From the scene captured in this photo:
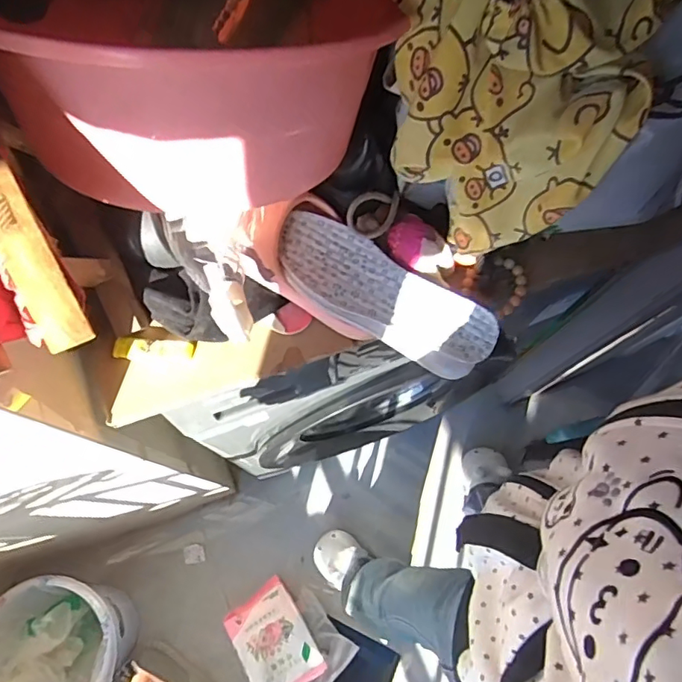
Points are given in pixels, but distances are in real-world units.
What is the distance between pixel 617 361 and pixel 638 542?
1.15 m

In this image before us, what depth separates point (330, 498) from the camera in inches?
51.10

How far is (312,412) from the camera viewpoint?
29.38 inches

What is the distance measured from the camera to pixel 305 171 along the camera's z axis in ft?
1.47

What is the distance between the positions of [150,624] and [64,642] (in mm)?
217

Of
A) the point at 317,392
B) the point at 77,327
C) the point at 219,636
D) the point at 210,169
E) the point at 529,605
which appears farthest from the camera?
the point at 219,636

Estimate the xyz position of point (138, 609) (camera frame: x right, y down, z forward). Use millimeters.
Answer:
(-477, 632, 1202)

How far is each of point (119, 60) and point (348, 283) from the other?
0.30 m

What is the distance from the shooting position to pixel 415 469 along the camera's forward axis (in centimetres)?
133.9

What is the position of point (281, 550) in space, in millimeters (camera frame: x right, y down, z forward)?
(-146, 513, 1270)

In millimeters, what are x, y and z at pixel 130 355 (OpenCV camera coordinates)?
(-225, 17, 561)

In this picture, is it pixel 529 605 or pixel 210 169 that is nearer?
pixel 529 605

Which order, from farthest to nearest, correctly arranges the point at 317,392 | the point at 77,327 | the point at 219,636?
the point at 219,636 > the point at 317,392 > the point at 77,327

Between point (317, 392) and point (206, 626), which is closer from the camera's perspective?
point (317, 392)

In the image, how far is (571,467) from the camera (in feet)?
1.59

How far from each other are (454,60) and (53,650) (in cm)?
118.0

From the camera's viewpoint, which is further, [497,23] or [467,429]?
[467,429]

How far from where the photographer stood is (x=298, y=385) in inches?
25.48

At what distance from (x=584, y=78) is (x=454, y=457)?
1.06m

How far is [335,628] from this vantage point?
116.4 centimetres

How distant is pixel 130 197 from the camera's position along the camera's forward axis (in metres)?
0.41

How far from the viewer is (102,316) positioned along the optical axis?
56.1 cm

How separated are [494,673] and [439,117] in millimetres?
454
